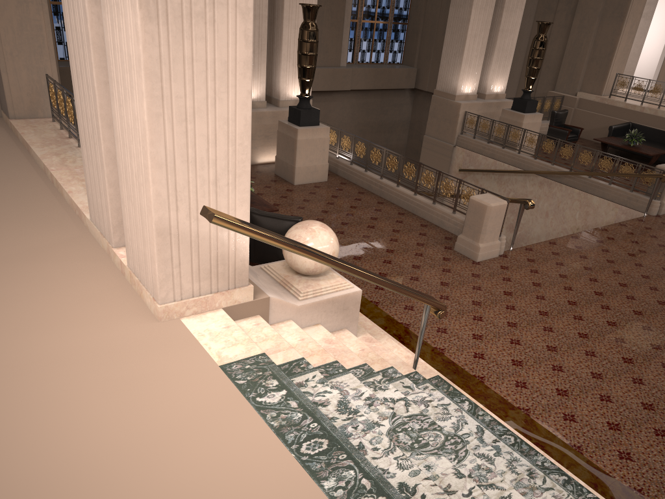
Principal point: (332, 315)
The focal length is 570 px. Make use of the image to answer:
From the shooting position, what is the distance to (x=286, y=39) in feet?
34.2

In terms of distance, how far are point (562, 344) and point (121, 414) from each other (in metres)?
4.71

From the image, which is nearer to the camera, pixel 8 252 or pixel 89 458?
pixel 89 458

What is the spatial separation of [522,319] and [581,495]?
2.79 meters

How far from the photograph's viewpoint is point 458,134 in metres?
13.6

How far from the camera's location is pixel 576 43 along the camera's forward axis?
1562 cm

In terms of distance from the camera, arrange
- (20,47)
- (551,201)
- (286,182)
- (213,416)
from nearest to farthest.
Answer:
(213,416) → (20,47) → (286,182) → (551,201)

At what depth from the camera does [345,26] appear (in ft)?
60.6

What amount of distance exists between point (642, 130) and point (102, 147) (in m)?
14.3

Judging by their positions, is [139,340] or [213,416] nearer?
[213,416]

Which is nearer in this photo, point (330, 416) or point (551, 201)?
point (330, 416)

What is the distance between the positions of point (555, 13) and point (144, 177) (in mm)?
16370

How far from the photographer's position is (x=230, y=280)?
167 inches

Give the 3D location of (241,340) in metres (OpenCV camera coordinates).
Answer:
(-0.62, 0.17, 3.94)

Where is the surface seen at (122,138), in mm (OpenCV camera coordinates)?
(-1406, -1180, 3829)

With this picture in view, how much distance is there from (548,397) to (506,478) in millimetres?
1811

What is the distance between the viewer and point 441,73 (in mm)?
13643

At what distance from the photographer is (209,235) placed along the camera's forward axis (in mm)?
3970

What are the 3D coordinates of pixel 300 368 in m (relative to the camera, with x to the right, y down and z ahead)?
(-0.22, 0.37, 3.95)

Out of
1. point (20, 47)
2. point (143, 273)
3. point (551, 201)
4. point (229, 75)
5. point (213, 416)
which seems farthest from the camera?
point (551, 201)

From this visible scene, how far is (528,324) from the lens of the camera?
6.48 m

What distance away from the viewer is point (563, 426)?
4969 mm

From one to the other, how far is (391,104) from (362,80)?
88.7 inches
